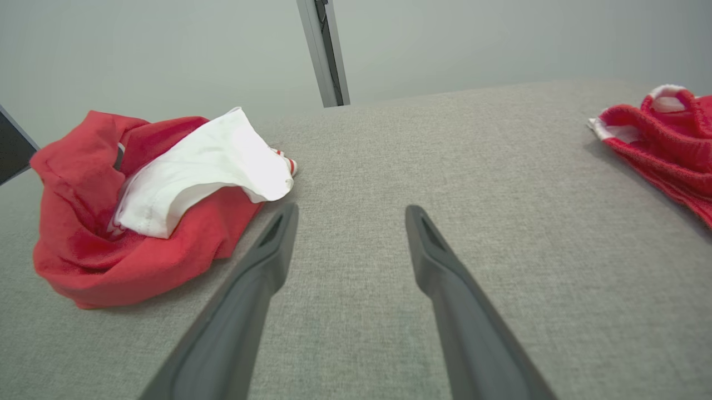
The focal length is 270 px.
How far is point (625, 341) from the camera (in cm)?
11.6
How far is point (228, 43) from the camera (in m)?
0.621
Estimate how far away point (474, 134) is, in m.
0.259
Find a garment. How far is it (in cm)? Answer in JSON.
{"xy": [139, 194], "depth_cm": 16.8}
